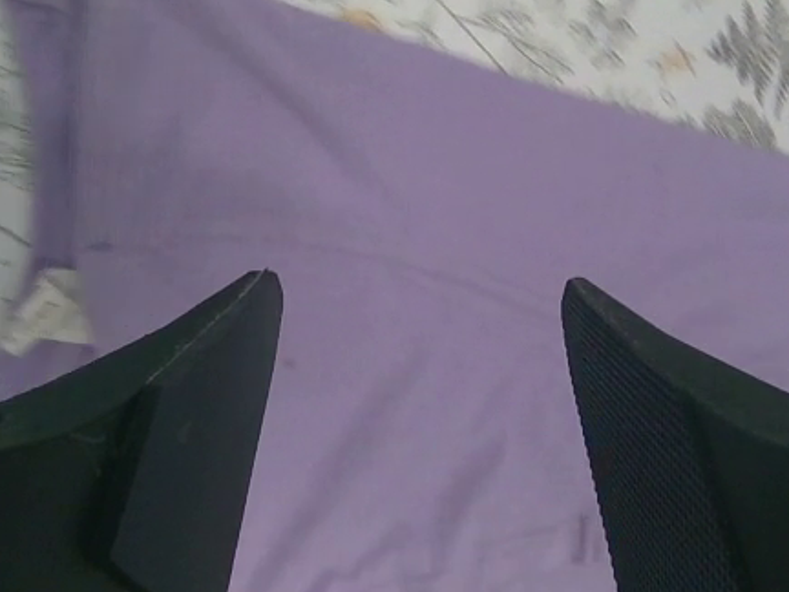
**If the small white label near x=48, y=315 were removed, would the number of items to the right of the gripper, from the camera's view, go down?**
no

**If I draw an arrow from the gripper to the small white label near x=48, y=315, does it point left or right?**
left

